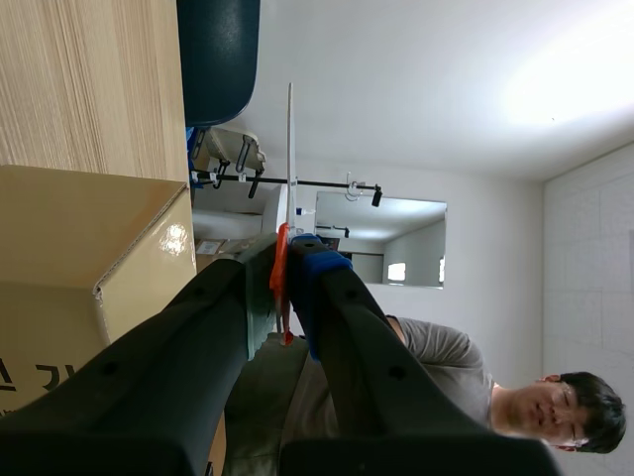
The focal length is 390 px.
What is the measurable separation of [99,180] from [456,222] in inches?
98.67

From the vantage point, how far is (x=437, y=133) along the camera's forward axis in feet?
6.618

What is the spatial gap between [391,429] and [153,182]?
19.8 centimetres

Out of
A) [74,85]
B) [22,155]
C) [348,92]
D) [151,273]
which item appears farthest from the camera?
[348,92]

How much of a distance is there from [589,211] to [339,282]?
8.097 feet

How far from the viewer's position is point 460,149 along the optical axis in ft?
7.151

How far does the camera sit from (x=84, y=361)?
0.154 m

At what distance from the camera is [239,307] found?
0.322 feet

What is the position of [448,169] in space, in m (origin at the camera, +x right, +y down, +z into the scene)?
(0.803, -0.426, 2.483)

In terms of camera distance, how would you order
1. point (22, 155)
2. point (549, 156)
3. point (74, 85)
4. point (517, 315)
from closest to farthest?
point (22, 155), point (74, 85), point (549, 156), point (517, 315)

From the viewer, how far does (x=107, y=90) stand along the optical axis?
0.322m

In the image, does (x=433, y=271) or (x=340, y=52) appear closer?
(x=340, y=52)

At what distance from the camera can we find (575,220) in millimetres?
2195

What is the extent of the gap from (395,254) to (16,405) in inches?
111.76

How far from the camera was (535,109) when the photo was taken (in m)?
1.688

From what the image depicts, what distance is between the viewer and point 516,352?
239.0 centimetres

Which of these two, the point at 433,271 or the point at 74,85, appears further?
the point at 433,271

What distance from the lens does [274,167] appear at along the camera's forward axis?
2.516 metres

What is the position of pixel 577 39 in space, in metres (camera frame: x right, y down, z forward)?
(0.830, -0.642, 1.249)

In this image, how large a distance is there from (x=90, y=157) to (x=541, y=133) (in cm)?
206.3

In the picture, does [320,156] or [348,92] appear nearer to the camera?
[348,92]

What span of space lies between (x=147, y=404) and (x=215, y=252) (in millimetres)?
2152

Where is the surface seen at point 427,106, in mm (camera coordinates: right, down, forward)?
(478, -590, 1769)
